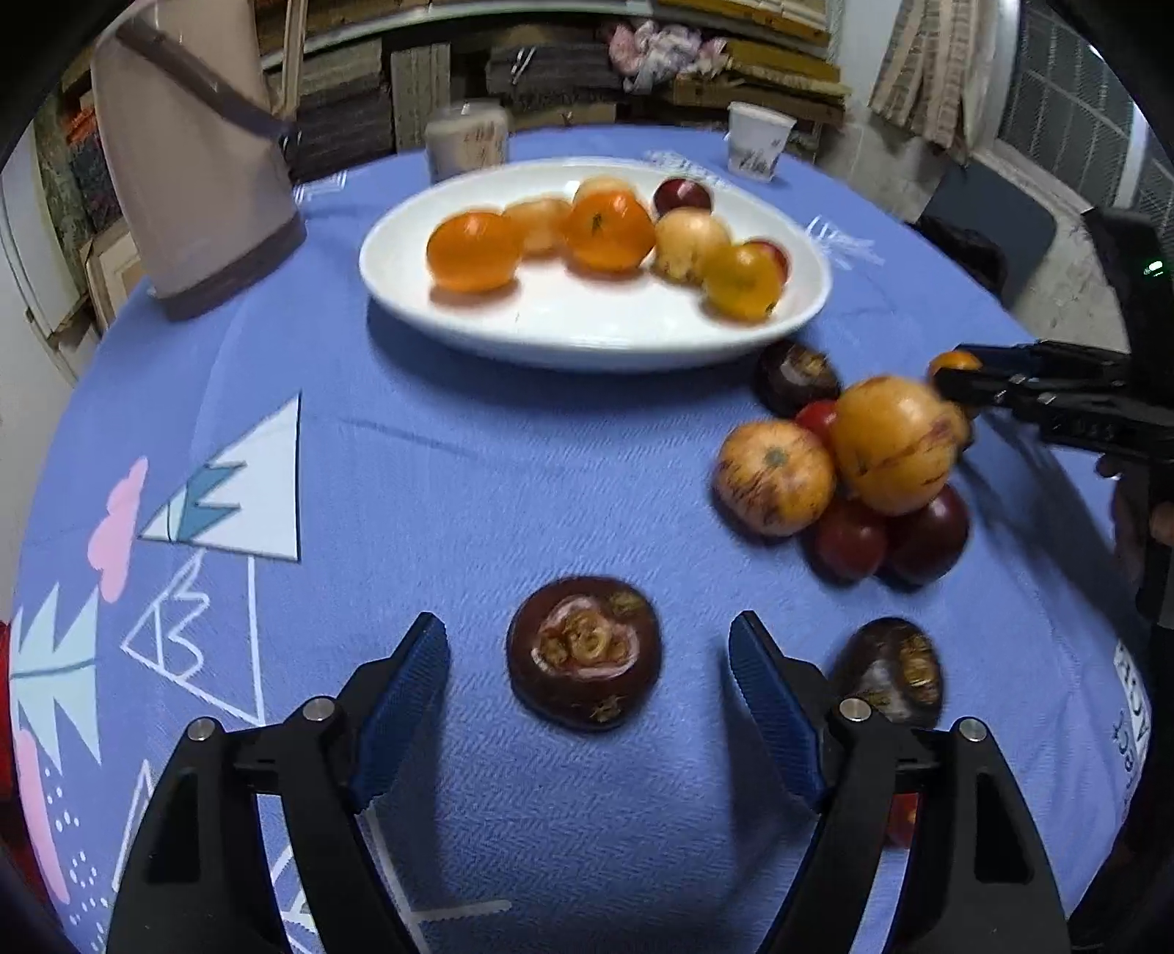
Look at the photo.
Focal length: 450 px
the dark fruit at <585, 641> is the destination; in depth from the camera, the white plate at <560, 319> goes closer
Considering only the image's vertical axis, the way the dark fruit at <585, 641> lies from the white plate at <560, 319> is down.
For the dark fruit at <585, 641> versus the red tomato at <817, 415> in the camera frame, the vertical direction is down.
